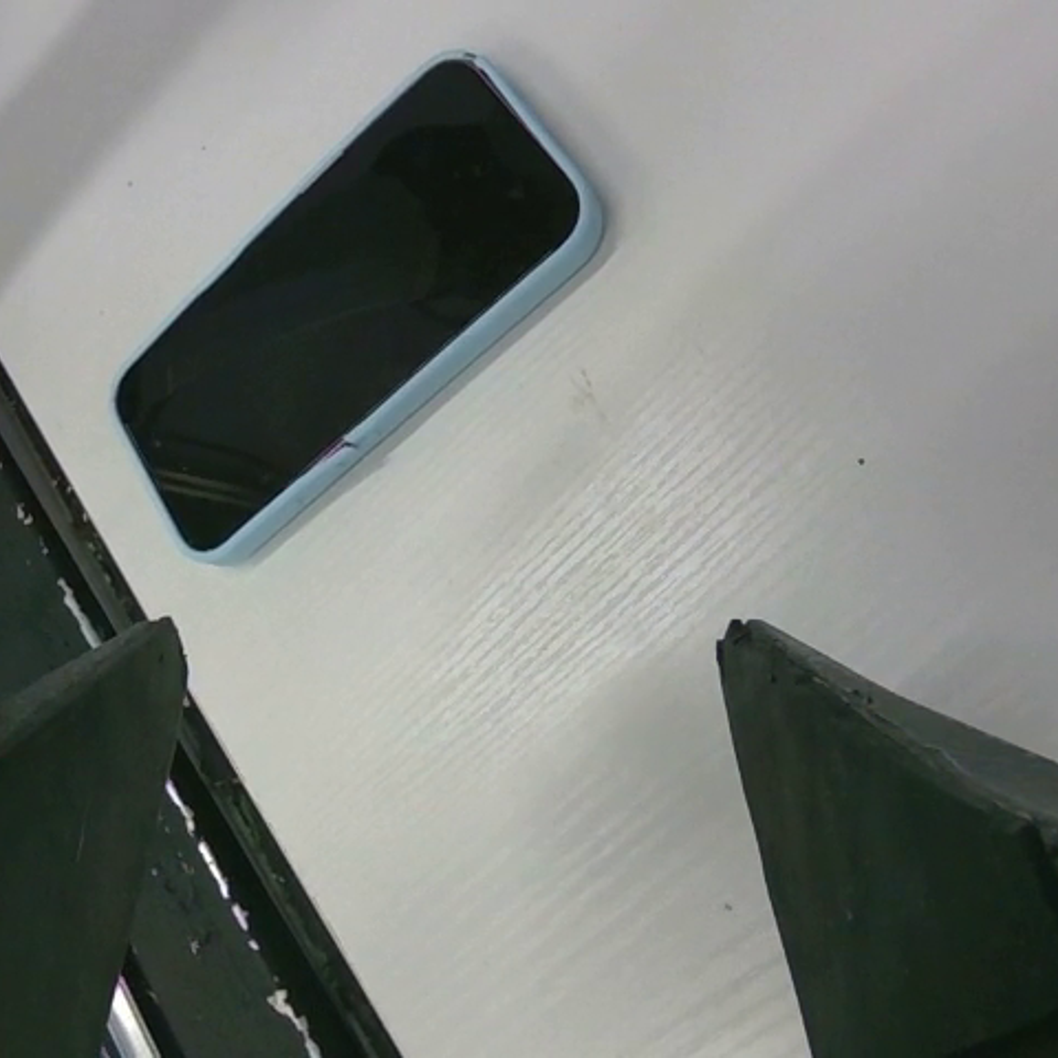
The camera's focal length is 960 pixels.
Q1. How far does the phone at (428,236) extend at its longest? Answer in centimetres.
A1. 14.7

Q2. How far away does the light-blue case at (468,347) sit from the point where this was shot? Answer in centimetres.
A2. 24.7

